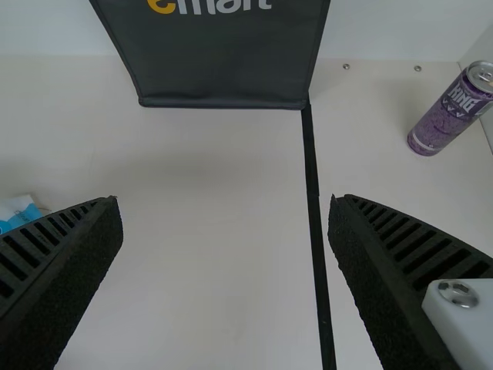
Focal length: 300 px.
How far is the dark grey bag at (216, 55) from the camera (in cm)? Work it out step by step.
True span ≈ 29.1 cm
Edges: (119, 55), (316, 55)
Span in pixels = 316 - 119 = 197 px
Distance = focal length * true span / span in pixels = 300 * 29.1 / 197 = 44.3 cm
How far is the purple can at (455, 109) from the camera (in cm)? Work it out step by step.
True span ≈ 5.4 cm
Edges: (440, 96), (471, 122)
Span in pixels = sqrt((471 - 440)^2 + (122 - 96)^2) = 40 px
Distance = focal length * true span / span in pixels = 300 * 5.4 / 40 = 40.5 cm
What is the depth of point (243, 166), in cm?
48.9
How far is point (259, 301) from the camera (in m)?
0.40
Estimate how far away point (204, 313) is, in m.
0.40
